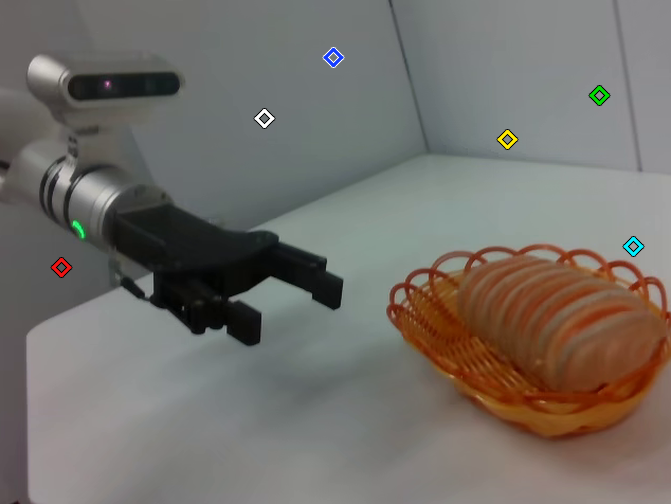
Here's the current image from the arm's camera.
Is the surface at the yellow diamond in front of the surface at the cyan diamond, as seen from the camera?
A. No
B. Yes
A
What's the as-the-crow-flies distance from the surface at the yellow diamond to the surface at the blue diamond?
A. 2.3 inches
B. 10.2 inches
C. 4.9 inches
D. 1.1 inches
B
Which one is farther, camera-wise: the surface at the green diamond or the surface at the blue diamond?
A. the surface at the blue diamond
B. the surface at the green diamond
A
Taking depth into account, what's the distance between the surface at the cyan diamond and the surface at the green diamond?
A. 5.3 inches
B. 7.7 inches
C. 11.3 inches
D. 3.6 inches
B
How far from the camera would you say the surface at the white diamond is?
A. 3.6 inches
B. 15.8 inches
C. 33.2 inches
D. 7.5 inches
C
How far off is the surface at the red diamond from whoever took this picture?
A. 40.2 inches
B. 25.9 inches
A
